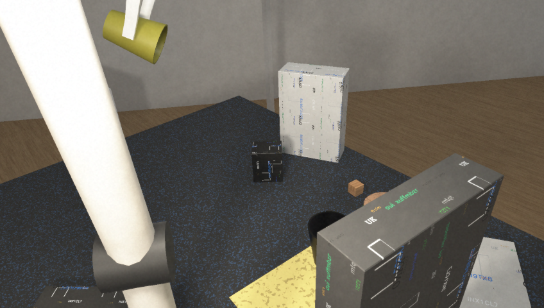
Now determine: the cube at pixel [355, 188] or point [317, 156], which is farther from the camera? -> The more distant is point [317, 156].
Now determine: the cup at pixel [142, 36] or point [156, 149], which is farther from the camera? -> The more distant is point [156, 149].
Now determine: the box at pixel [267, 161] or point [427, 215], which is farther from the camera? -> The more distant is the box at pixel [267, 161].
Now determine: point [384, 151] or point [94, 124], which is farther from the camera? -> The more distant is point [384, 151].
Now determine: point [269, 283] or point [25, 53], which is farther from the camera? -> The more distant is point [269, 283].
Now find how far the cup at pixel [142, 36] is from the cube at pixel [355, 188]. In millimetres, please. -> roughly 519 mm
